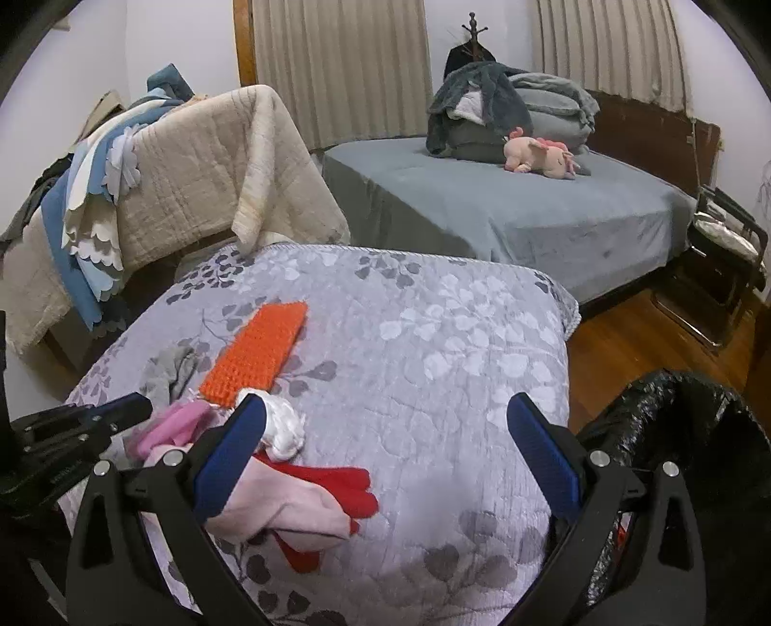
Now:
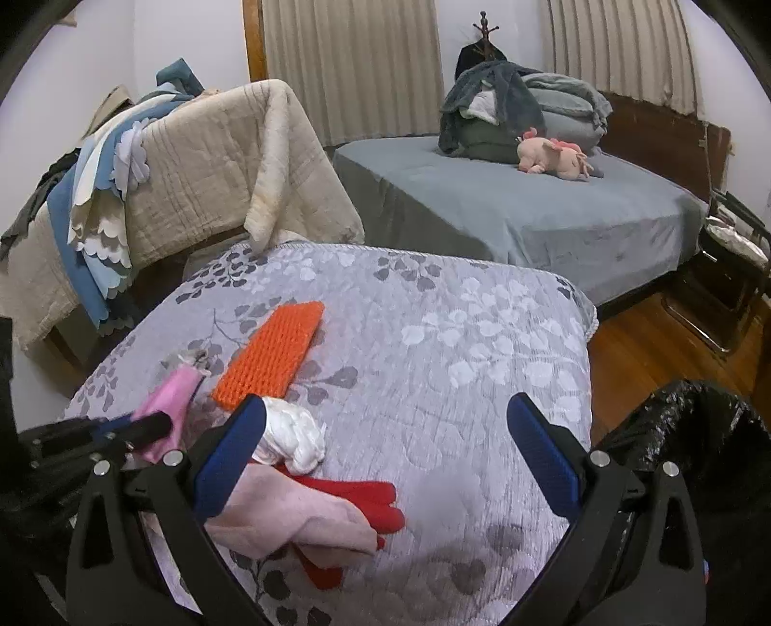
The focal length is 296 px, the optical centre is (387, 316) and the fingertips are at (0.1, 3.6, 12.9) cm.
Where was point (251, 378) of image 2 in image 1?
[238, 372]
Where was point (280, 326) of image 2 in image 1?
[265, 324]
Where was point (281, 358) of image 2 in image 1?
[266, 354]
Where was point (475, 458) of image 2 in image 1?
[448, 446]
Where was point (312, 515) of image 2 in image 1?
[286, 500]
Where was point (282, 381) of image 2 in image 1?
[268, 375]
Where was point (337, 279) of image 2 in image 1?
[319, 278]
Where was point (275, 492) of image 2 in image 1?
[253, 478]
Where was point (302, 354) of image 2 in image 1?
[287, 350]
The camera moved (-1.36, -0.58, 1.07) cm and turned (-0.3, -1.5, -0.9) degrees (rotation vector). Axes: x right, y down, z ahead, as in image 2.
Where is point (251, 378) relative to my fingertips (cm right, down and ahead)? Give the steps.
Same point in image 1: (238, 372)
Lens distortion: too large to triangulate
Depth ≈ 23.1 cm
Right of the camera ≈ -11.7 cm
Down from the camera ≈ 5.3 cm
Offset = (right, down, depth) − fingertips = (-11.7, 5.3, 23.1) − (0.1, 3.6, 12.9) = (-11.8, 1.7, 10.2) cm
Would closing now pinch that exact spot? no
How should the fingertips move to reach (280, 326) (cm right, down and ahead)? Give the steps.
Same point in image 1: (265, 324)
Lens distortion: small
Without the rotation = (265, 324) rotated by (0.3, 1.5, 0.9) degrees = (274, 321)
Parallax in x = 274 − 280 = -6 px, too small to triangulate
Depth ≈ 27.8 cm
Right of the camera ≈ -10.5 cm
Down from the camera ≈ 1.0 cm
Offset = (right, down, depth) − fingertips = (-10.5, 1.0, 27.8) − (0.1, 3.6, 12.9) = (-10.6, -2.6, 14.9) cm
Would closing now pinch that exact spot? no
